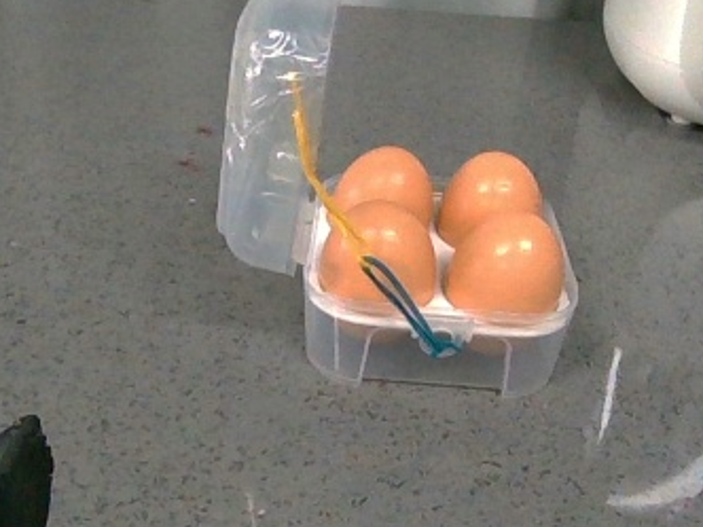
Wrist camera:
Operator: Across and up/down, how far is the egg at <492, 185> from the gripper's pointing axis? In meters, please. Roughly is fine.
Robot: The gripper should go 0.06 meters to the right and 0.07 meters down.
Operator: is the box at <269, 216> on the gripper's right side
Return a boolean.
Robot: false
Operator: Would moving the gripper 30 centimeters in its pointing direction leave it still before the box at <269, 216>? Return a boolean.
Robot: false
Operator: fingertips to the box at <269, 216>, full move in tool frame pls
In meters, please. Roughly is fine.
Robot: The fingertips will meet the box at <269, 216> after a gripper-frame move of 0.03 meters to the left, 0.06 meters down and 0.19 meters forward.
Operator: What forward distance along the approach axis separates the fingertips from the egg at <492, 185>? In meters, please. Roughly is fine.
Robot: 0.23 meters forward.
